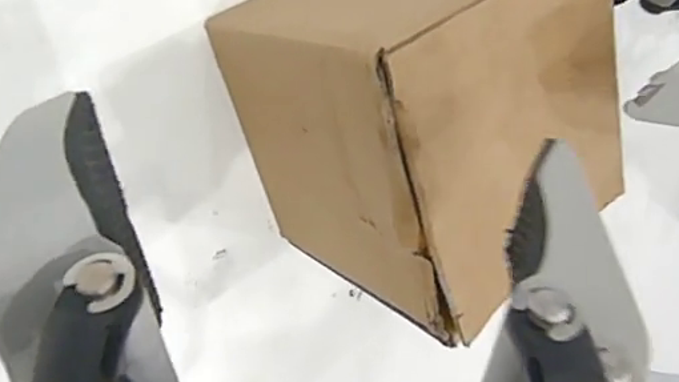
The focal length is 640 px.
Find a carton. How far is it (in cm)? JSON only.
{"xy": [420, 99], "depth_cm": 13.8}
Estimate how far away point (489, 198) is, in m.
0.157
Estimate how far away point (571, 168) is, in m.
0.116
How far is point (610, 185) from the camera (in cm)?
19.0
